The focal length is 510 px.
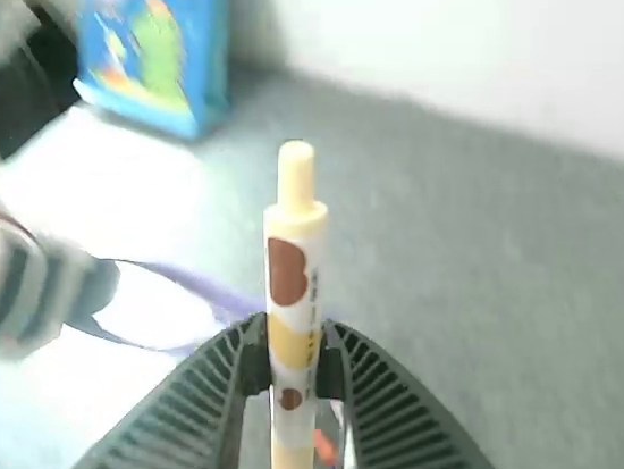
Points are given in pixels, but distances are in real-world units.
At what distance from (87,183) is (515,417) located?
500mm

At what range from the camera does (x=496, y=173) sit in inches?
19.21

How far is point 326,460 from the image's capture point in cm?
34.4

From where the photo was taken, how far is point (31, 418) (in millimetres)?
414

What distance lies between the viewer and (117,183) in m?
0.58

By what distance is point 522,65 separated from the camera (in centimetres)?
47.4

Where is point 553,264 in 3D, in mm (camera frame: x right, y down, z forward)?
(198, 24, 413)

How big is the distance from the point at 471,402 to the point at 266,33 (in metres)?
0.47

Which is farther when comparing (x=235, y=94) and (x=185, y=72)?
(x=235, y=94)

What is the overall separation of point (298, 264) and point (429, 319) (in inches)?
12.61

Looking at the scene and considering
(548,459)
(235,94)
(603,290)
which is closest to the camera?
(548,459)

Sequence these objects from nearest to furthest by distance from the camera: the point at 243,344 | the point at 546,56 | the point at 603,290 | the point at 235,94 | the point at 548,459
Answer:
the point at 243,344, the point at 548,459, the point at 603,290, the point at 546,56, the point at 235,94

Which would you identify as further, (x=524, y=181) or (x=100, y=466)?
(x=524, y=181)

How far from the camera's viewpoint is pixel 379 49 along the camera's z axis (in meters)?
0.54

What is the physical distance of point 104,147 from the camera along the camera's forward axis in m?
0.63

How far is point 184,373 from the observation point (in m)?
0.11

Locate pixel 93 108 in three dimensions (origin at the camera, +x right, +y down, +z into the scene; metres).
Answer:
(-0.287, -0.165, 0.694)

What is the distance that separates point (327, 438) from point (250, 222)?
0.23m

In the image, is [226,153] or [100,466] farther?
[226,153]

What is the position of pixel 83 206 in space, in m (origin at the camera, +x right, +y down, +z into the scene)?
(-0.248, -0.031, 0.570)

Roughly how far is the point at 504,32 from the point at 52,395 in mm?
497

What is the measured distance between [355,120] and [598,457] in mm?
396

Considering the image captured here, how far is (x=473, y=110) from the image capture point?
1.764ft
